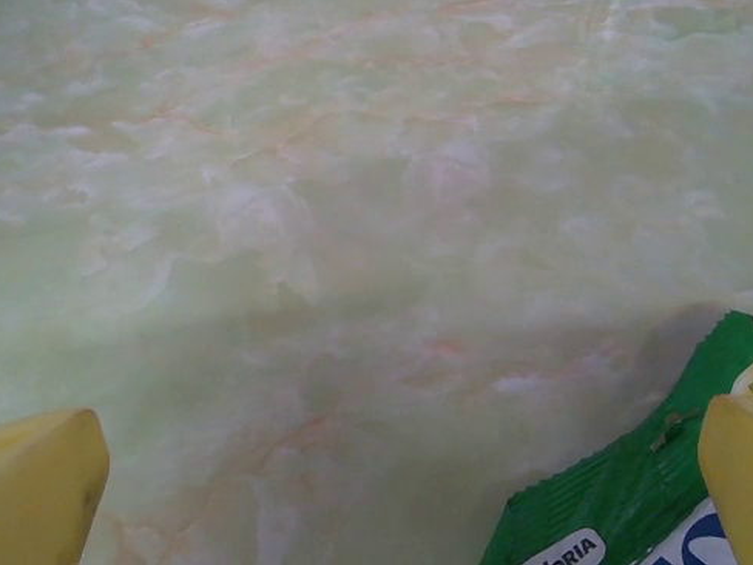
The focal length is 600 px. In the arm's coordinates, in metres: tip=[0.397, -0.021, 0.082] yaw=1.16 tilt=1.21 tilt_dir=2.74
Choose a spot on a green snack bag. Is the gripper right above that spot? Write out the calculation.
Green snack bag: pixel (634, 505)
Where the gripper would land: (410, 553)
Gap right in the image ≈ 0.053 m
Gap up in the image ≈ 0.007 m
Image right, in the arm's axes = (cos(yaw), sin(yaw)) = (cos(1.16), sin(1.16)) = (0.399, 0.917)
Image up, in the arm's axes = (-sin(yaw), cos(yaw)) = (-0.917, 0.399)
Move = gap right · image right + gap up · image up = 0.053 · (0.399, 0.917) + 0.007 · (-0.917, 0.399) = (0.015, 0.051) m
Target = tip + move = (0.397, -0.021) + (0.015, 0.051) = (0.412, 0.030) m
Length of the move = √(0.015² + 0.051²) = 0.053 m
Lined up (within 0.02 m)? 0.053 ≥ 0.02, so no
